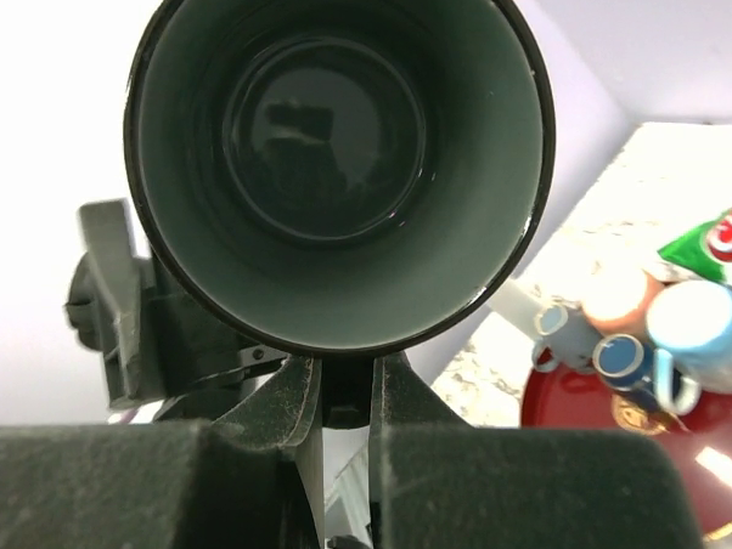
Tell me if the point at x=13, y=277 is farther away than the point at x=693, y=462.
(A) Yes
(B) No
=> A
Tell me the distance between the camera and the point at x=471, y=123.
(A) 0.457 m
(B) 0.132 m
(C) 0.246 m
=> B
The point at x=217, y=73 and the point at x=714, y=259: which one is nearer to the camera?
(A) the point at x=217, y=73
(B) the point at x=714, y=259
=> A
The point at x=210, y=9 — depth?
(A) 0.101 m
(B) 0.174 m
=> A
